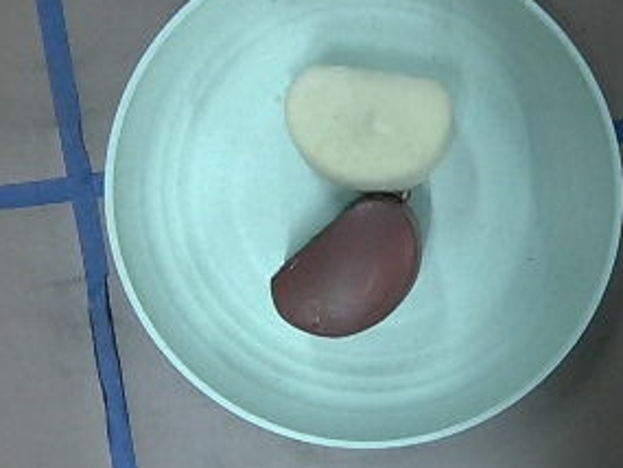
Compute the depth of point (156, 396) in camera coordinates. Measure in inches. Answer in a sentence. The depth is 17.5 inches.
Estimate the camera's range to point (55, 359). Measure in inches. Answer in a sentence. Its depth is about 17.6 inches.
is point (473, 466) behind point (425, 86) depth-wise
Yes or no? Yes
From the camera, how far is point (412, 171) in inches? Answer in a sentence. Its depth is about 14.5 inches.
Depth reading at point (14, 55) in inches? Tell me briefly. 16.7 inches, roughly.
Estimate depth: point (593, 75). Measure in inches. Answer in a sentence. The camera is 15.7 inches from point (593, 75).
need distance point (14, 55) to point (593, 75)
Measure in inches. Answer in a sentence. It's about 9.2 inches.
